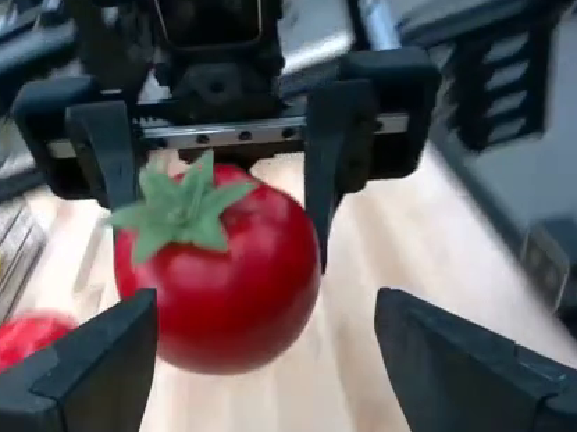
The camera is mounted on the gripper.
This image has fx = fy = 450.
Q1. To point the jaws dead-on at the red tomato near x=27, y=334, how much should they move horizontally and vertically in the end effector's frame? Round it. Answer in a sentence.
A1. Move the gripper 17 cm to the left and 15 cm down.

